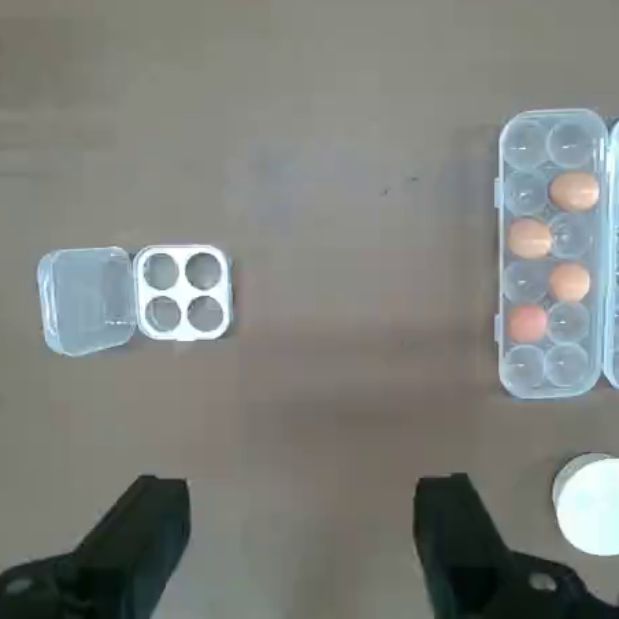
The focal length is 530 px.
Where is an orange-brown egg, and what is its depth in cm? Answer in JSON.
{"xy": [569, 278], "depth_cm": 54.5}
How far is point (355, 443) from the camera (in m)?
0.625
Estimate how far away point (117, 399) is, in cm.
62.0
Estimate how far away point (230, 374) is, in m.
0.613
